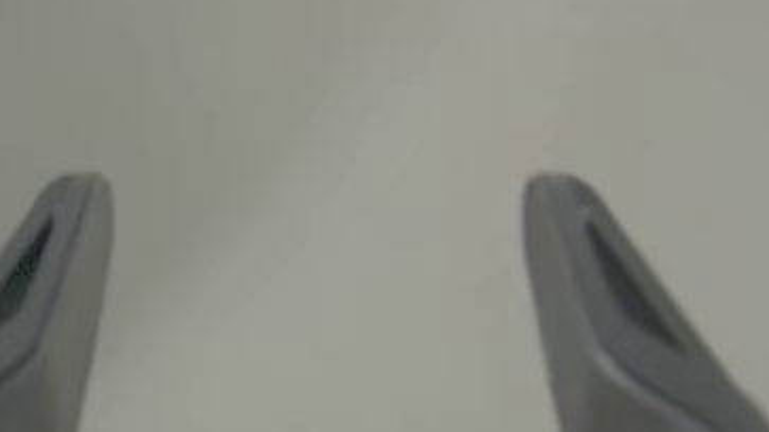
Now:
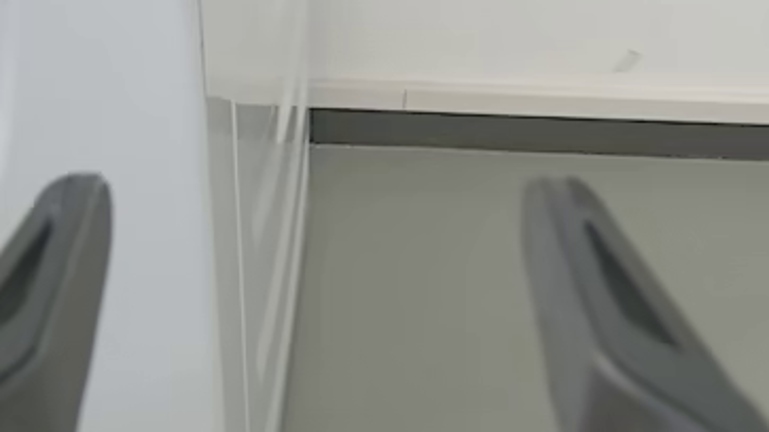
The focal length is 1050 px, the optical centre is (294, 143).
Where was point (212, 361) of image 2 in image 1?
out of view
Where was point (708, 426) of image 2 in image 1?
on the gripper
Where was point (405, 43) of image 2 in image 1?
out of view
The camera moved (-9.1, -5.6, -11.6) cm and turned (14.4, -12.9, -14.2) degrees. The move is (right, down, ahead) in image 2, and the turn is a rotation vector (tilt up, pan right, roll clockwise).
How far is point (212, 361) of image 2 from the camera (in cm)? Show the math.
Match in image 1: out of view, so can't triangulate
Depth ≈ 42.9 cm
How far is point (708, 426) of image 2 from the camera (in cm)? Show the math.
Match in image 1: it moves with the camera, so can't triangulate
Depth ≈ 8.2 cm
